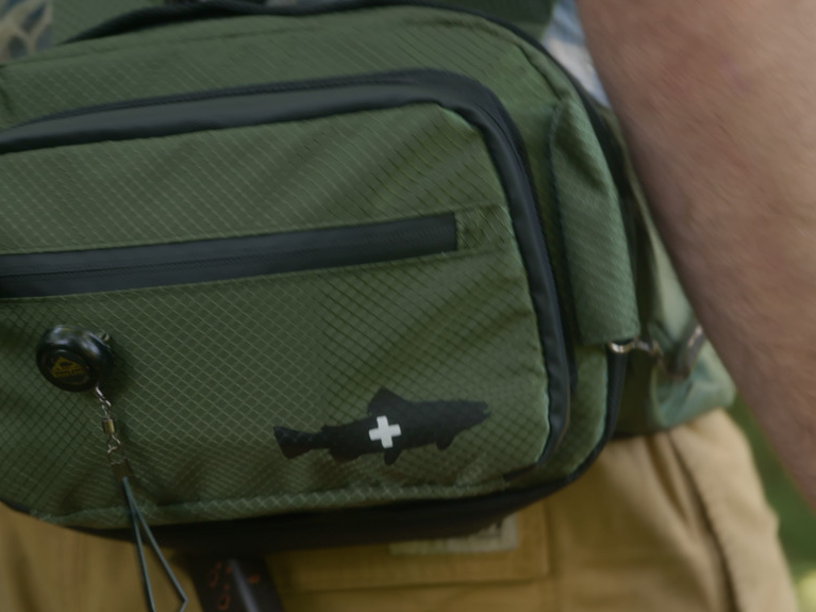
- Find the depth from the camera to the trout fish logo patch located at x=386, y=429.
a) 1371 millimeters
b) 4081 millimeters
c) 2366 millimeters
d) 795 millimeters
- d) 795 millimeters
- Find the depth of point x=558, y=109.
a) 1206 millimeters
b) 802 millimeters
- b) 802 millimeters
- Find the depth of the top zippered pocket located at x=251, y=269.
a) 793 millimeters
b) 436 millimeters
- a) 793 millimeters
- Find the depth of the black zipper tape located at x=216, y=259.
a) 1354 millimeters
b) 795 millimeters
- b) 795 millimeters
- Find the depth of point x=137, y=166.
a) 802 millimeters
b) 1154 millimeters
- a) 802 millimeters
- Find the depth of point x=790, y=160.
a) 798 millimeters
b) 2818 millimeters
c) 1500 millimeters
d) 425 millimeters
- a) 798 millimeters
